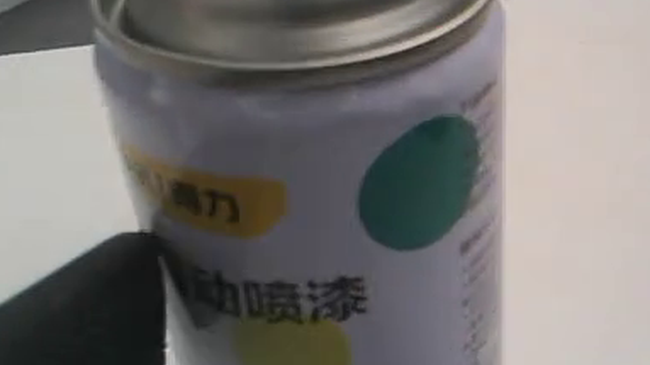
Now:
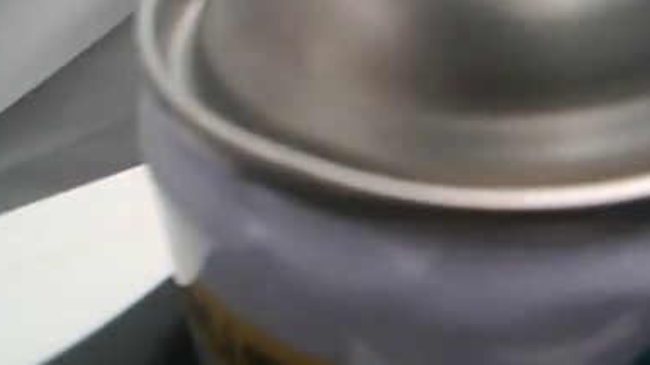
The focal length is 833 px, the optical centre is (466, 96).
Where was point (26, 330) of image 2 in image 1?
out of view
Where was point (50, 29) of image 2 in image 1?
out of view
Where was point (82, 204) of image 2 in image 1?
out of view
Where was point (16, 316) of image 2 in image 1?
out of view
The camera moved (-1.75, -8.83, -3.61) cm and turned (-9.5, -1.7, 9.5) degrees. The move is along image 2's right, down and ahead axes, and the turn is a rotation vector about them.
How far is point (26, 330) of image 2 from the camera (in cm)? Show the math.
In image 1: out of view, so can't triangulate
Depth ≈ 34.9 cm
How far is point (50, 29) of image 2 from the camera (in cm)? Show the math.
In image 1: out of view, so can't triangulate
Depth ≈ 62.0 cm
